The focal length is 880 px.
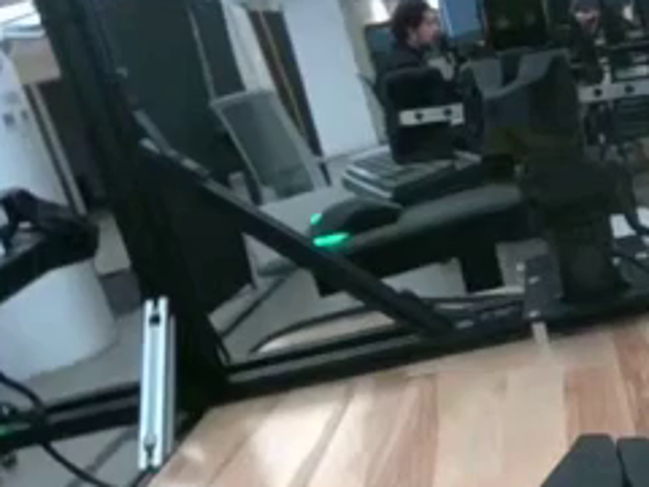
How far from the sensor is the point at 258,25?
14.373 ft

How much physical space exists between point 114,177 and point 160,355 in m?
0.149

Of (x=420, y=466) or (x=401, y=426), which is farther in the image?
(x=401, y=426)

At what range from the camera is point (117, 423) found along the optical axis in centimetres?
82.9

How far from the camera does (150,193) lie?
0.774m

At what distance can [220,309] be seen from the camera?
830 mm

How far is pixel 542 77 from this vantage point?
0.545 m

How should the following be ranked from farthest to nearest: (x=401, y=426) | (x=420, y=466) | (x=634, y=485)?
1. (x=401, y=426)
2. (x=420, y=466)
3. (x=634, y=485)

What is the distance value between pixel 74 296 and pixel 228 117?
1218 millimetres

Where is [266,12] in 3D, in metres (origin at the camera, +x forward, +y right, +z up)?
(4.404, -0.241, 1.076)

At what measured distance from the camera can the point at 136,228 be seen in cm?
77.9

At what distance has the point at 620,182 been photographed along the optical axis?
0.705 metres

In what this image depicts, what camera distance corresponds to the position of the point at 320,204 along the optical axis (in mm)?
1217

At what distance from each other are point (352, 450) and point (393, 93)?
0.814ft

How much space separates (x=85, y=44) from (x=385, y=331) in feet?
1.094

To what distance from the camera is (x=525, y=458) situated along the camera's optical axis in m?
0.528

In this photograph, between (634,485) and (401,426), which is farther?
(401,426)

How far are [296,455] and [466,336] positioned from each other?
0.626 ft

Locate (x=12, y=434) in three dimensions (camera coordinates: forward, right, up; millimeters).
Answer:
(860, -273, -174)

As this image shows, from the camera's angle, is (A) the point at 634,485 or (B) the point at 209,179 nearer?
(A) the point at 634,485

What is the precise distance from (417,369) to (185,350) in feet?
0.660

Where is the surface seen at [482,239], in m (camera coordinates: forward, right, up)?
(1.019, 0.185, 0.005)

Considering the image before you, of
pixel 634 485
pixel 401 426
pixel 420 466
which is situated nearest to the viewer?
pixel 634 485
